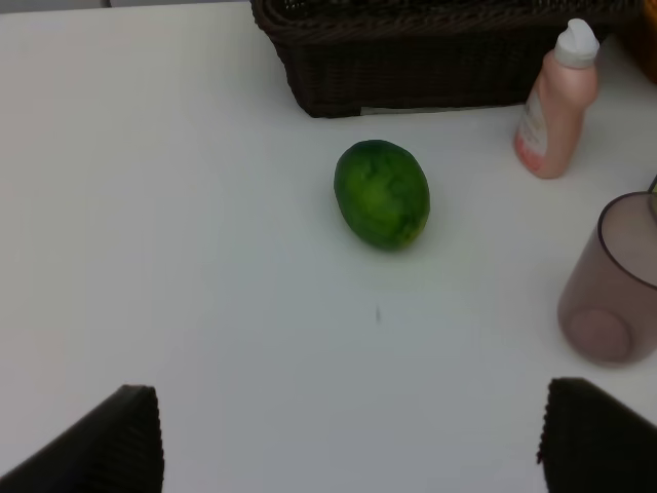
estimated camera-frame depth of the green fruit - 42.1 centimeters.
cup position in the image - (614, 281)
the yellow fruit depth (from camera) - Not in view.
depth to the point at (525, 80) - 51.1 centimeters.
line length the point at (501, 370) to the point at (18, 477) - 34.8 centimeters.
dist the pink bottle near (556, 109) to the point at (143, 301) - 31.6 centimeters.
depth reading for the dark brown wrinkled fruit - Not in frame.
